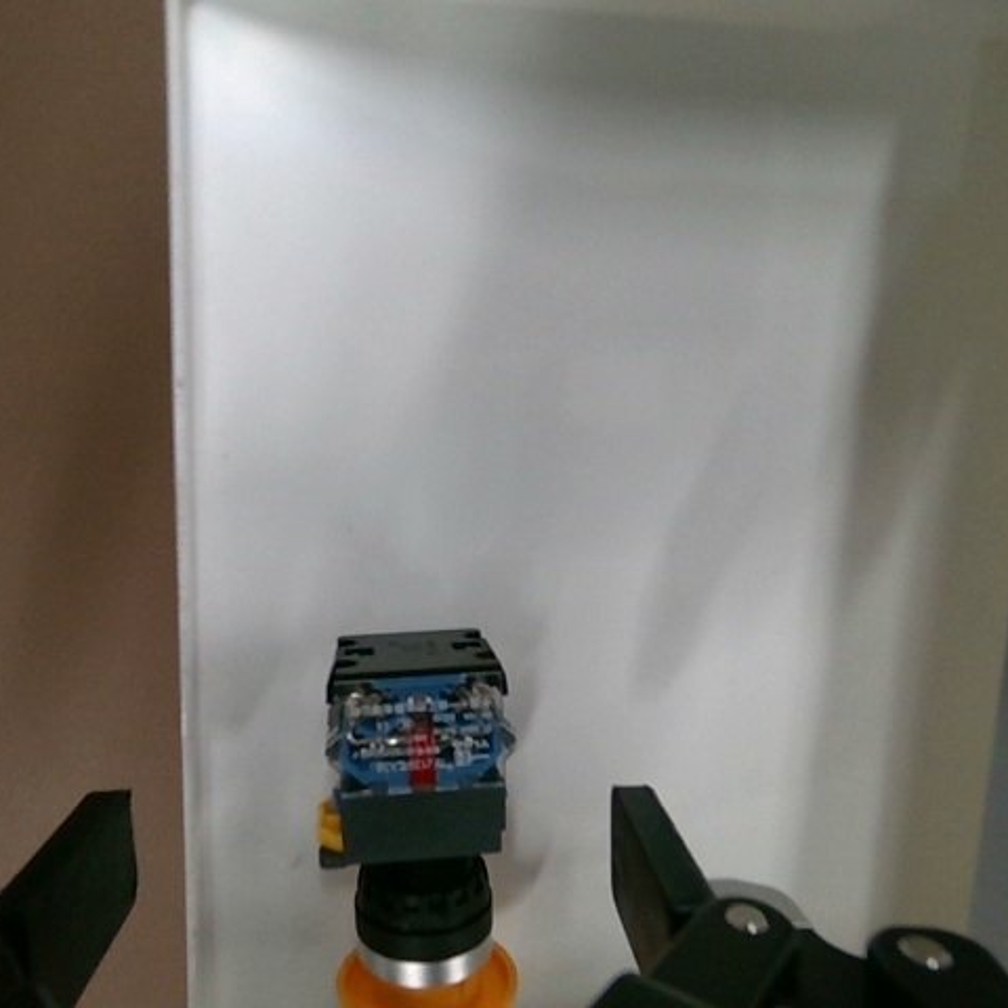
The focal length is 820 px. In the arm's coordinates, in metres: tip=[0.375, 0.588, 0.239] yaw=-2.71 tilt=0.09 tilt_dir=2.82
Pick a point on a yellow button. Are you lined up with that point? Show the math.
Yellow button: pixel (418, 807)
Going straight down, the gripper lands at: (373, 803)
Gap right in the image: about 0.008 m
Gap up in the image: about 0.004 m
Image right, in the arm's axes = (cos(yaw), sin(yaw)) = (cos(-2.71), sin(-2.71)) = (-0.908, -0.418)
Image up, in the arm's axes = (-sin(yaw), cos(yaw)) = (0.418, -0.908)
Move = gap right * image right + gap up * image up = 0.008 * (-0.908, -0.418) + 0.004 * (0.418, -0.908) = (-0.006, -0.007) m
Target = tip + move = (0.375, 0.588) + (-0.006, -0.007) = (0.369, 0.581) m
Distance to move = sqrt((-0.006)^2 + (-0.007)^2) = 0.009 m
Lined up (within 0.02 m)? 0.009 < 0.02, so yes
